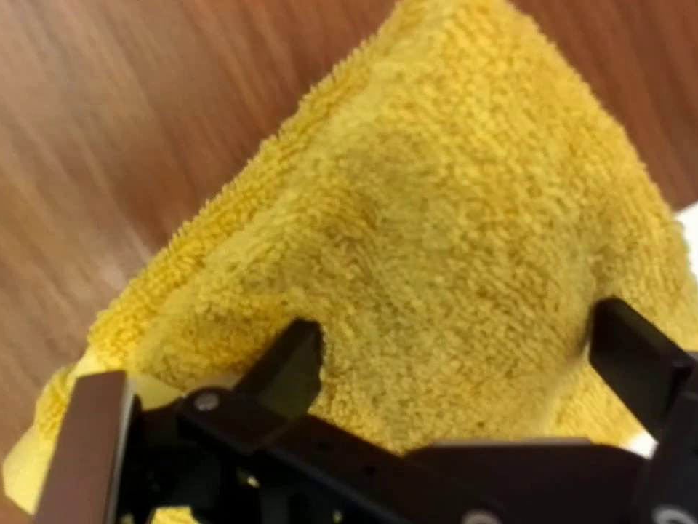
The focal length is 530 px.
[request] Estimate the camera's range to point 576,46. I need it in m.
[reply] 0.160 meters
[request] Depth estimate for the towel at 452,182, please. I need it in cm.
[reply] 13.6 centimeters
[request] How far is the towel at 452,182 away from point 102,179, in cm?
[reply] 9.6 centimeters
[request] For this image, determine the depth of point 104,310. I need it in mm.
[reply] 159 millimeters
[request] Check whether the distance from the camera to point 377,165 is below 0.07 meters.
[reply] no
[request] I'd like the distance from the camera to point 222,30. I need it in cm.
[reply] 14.5 centimeters
